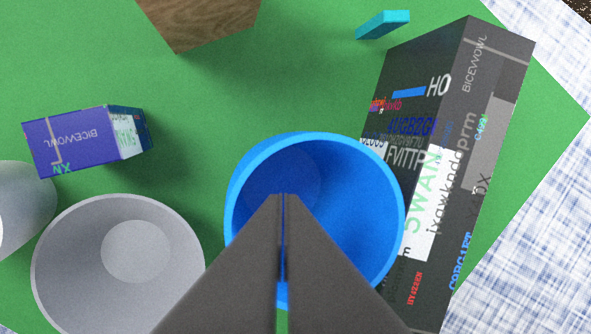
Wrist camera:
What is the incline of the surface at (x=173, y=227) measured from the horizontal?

59°

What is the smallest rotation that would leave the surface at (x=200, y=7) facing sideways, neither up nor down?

0°

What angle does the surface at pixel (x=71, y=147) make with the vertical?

90°

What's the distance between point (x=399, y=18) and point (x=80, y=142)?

18.7 centimetres

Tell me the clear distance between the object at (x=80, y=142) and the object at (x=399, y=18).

15.7 centimetres

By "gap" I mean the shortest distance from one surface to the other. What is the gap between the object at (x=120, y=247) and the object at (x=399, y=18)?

16.8 centimetres

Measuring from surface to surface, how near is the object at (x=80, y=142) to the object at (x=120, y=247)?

1.8 centimetres

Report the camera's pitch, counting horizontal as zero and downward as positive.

78°

